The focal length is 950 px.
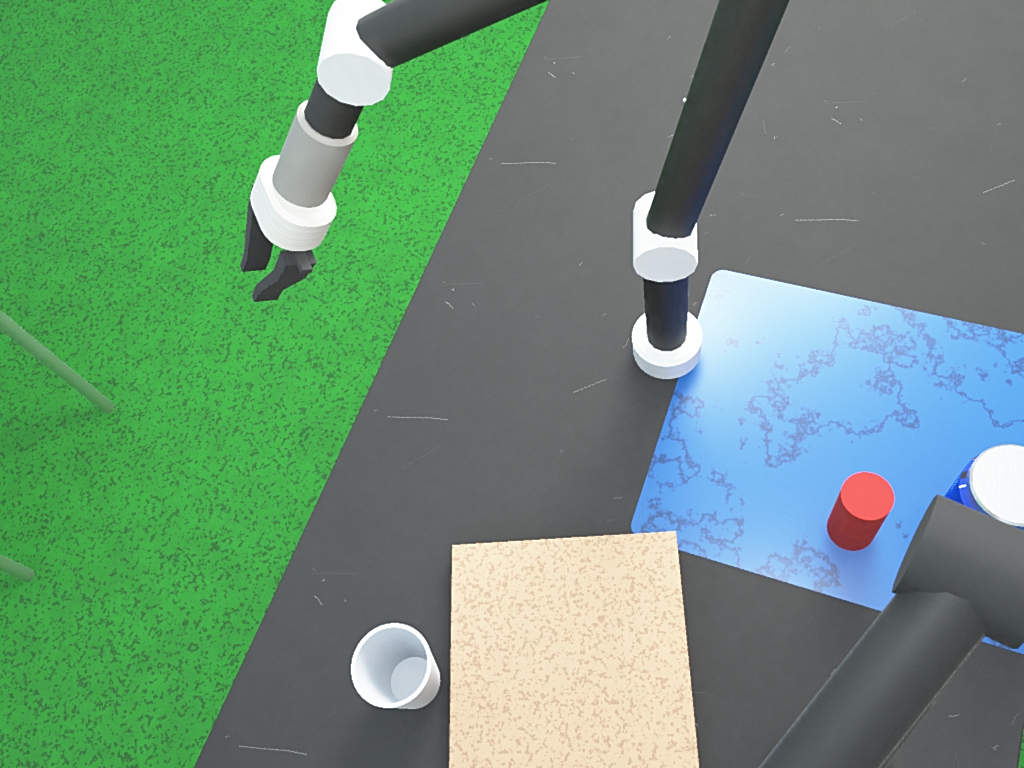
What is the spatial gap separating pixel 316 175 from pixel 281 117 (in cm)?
176.1

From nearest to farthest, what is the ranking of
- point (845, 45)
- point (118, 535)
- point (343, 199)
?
point (845, 45), point (118, 535), point (343, 199)

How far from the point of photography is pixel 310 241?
2.640ft

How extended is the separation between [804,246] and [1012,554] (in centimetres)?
58.8

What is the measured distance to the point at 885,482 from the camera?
786 mm

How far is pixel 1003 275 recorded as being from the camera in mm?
949

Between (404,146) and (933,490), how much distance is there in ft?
5.55

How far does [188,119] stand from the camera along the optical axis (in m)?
2.44

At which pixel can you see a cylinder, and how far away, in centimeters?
[860, 511], 77.9 centimeters

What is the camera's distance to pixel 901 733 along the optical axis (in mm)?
469

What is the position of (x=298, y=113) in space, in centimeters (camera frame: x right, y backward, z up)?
(-16.4, -73.0, 20.7)

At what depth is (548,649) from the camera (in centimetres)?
83.2

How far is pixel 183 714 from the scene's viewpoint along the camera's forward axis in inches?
68.64

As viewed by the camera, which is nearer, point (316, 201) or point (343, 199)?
point (316, 201)

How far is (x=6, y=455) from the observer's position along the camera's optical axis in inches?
81.02

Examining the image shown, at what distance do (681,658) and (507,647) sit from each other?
0.495 ft

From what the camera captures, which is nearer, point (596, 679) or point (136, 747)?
point (596, 679)

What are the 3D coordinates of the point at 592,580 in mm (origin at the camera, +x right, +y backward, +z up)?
(72, -853, -176)
